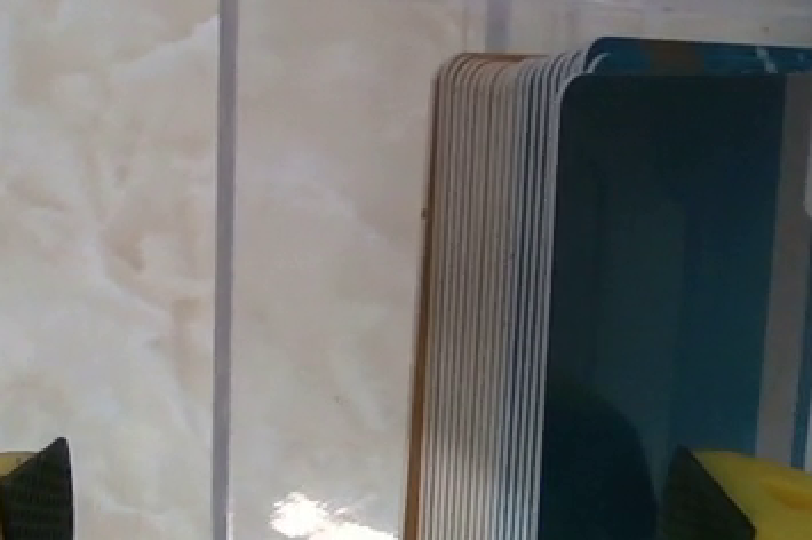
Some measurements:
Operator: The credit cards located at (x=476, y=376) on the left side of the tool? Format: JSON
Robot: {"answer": false}
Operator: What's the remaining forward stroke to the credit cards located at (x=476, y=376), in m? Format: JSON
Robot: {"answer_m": 0.009}
